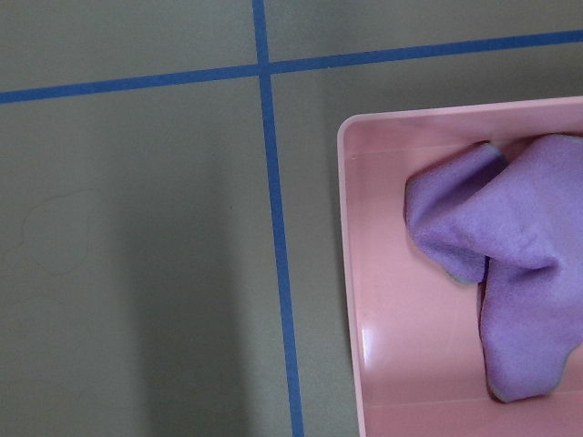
Compute the depth of the purple cloth at pixel 510,264 in camera coordinates. Tell me briefly.
32.3 cm.
I need the actual distance from the surface at 414,34 to the purple cloth at pixel 510,264, not the on-screen one. Answer in a sentence.
It's about 20.7 cm.
What distance is the surface at 422,275 from the camera at? Tell me briefly.
About 36.4 cm from the camera.
What is the true 3D distance from the surface at 541,350 to the surface at 422,275? Answer in a sentence.
My estimate is 11.3 cm.
Next, the distance between the surface at 523,419 and the surface at 25,331. Tell me briefly.
Around 43.3 cm.
What's the z-distance of the surface at 523,419 from the camera? Tell me briefly.
33.9 cm or so.
